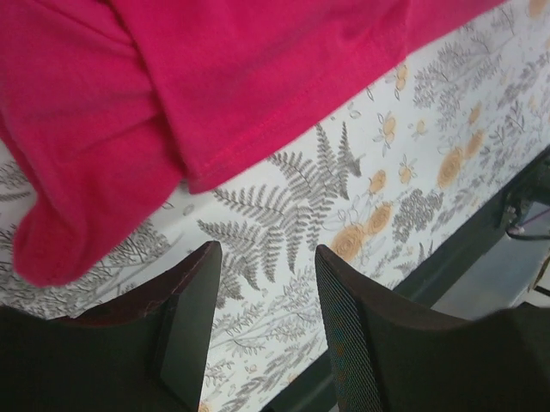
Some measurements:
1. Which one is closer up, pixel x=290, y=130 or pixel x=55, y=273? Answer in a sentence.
Of pixel x=290, y=130 and pixel x=55, y=273, nearest the camera position is pixel x=55, y=273.
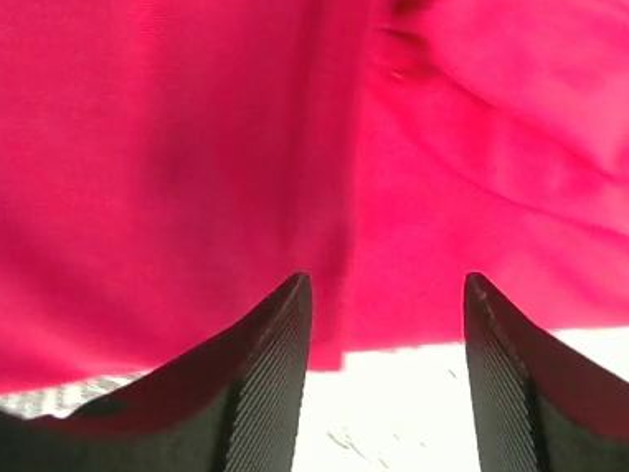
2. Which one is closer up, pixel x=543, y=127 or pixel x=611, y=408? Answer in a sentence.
Of pixel x=543, y=127 and pixel x=611, y=408, nearest the camera position is pixel x=611, y=408.
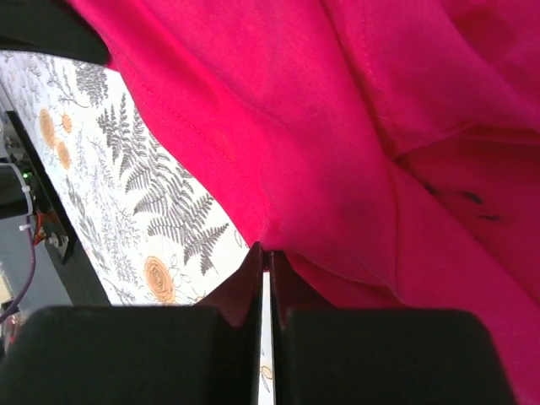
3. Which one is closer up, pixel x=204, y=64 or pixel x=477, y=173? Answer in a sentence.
Of pixel x=204, y=64 and pixel x=477, y=173, nearest the camera position is pixel x=477, y=173.
